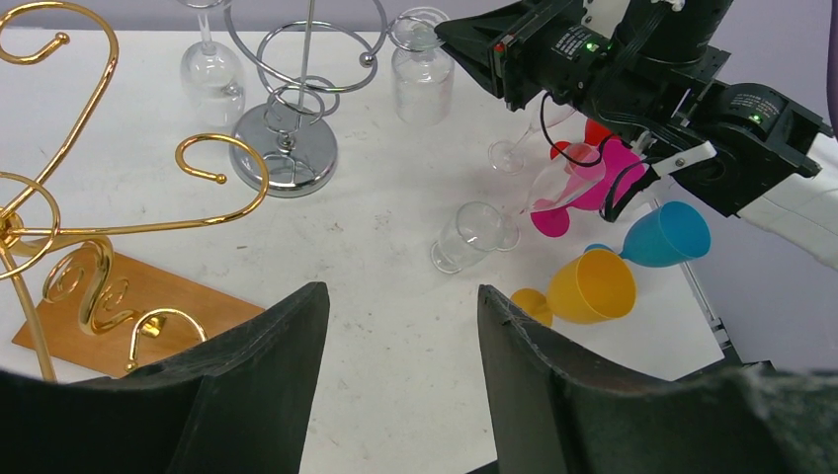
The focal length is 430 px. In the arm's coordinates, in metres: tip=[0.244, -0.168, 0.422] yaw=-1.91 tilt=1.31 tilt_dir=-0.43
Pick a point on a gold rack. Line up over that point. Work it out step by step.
Gold rack: at (146, 316)
Where the gripper would land: (303, 387)
Offset right in the image ≈ -0.178 m
Offset up in the image ≈ 0.066 m
Image right, in the arm's axes = (cos(yaw), sin(yaw)) = (cos(-1.91), sin(-1.91)) = (-0.333, -0.943)
Image up, in the arm's axes = (-sin(yaw), cos(yaw)) = (0.943, -0.333)
Move = offset right × image right + offset up × image up = -0.178 × (-0.333, -0.943) + 0.066 × (0.943, -0.333) = (0.122, 0.146) m
Target = tip + move = (0.244, -0.168) + (0.122, 0.146) = (0.366, -0.022) m
Distance to move = √(0.122² + 0.146²) = 0.190 m
Lined up before moving (within 0.02 m)? 0.190 ≥ 0.02, so no
